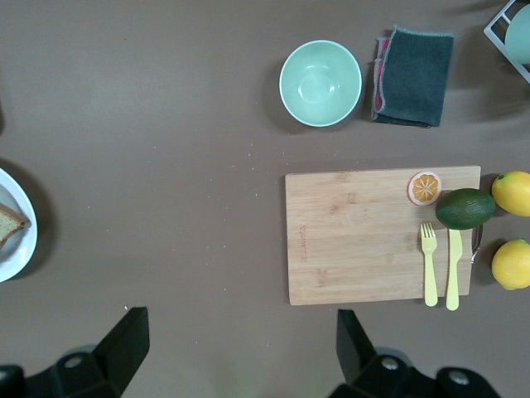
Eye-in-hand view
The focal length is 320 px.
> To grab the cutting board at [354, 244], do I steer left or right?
right
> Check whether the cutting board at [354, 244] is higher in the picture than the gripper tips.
Yes.
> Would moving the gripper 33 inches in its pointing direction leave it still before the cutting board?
No.
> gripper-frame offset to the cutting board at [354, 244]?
Right by 6.5 inches / down by 2.4 inches / forward by 15.1 inches.
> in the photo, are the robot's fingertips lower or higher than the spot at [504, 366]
Higher.
